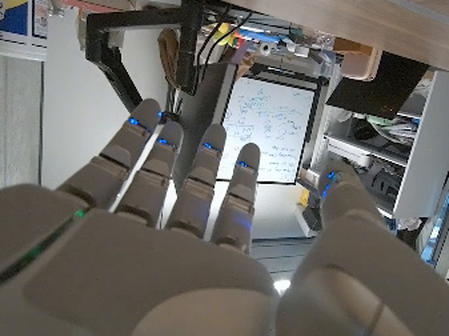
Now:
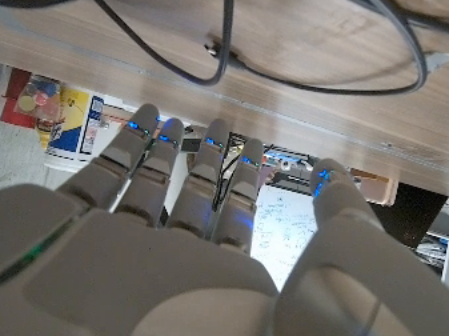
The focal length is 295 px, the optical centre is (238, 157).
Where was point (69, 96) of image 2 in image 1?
out of view
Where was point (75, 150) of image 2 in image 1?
[26, 32]
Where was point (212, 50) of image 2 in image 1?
out of view
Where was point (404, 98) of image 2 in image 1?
out of view
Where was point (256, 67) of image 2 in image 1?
out of view
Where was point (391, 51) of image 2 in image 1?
out of view
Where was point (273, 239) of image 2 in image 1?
[254, 131]
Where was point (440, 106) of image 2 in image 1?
out of view
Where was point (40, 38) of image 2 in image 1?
out of view
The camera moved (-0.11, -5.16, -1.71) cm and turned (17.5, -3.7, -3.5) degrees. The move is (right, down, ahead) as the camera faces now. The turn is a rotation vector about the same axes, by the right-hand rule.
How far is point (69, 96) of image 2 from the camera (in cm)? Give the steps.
Match in image 1: out of view, so can't triangulate
Depth ≈ 75.8 cm
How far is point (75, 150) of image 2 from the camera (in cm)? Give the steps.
Match in image 1: (26, 32)
Lens distortion: small, but non-square pixels can throw off triangulation
Depth ≈ 76.1 cm
